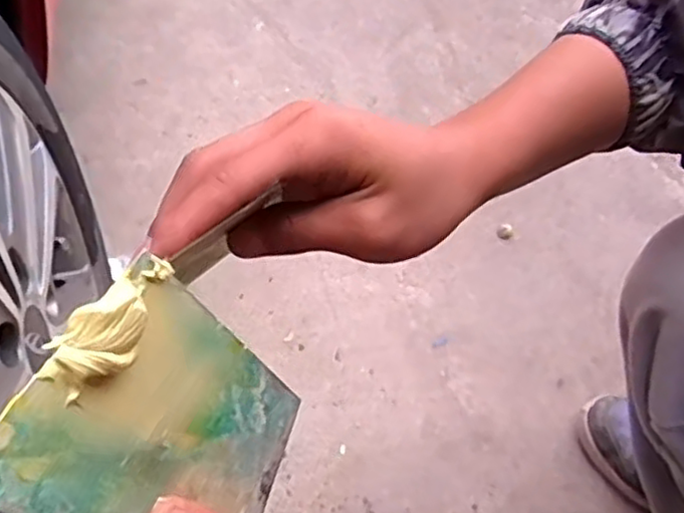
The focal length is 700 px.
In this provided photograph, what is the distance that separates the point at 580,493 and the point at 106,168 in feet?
2.413

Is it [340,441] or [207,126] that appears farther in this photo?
[207,126]

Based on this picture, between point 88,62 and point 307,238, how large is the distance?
0.983 meters

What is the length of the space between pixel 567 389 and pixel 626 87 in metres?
0.552

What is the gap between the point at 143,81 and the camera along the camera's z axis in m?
1.148

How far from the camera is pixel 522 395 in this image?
0.819 meters

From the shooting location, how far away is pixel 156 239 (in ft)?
0.805

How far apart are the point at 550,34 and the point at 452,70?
0.243m

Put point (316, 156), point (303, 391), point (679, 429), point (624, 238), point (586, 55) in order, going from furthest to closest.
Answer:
point (624, 238), point (303, 391), point (679, 429), point (586, 55), point (316, 156)

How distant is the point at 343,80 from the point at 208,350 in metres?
0.949

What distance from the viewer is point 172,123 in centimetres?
107.3

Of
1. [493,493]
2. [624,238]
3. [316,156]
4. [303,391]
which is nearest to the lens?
[316,156]

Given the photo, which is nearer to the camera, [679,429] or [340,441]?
[679,429]

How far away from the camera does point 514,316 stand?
888 millimetres

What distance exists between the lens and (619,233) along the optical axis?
1000 millimetres

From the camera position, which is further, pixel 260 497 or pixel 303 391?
pixel 303 391

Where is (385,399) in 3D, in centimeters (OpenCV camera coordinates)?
(5.0, 16.6, 81.4)

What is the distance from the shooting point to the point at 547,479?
2.476 feet

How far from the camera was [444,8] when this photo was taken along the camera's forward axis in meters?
1.265

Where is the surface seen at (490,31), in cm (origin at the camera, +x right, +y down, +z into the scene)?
(26.6, -40.2, 123.5)

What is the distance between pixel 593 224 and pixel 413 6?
53.4 cm

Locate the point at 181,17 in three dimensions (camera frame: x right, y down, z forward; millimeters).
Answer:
(-291, -433, 1260)

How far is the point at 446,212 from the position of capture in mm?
286
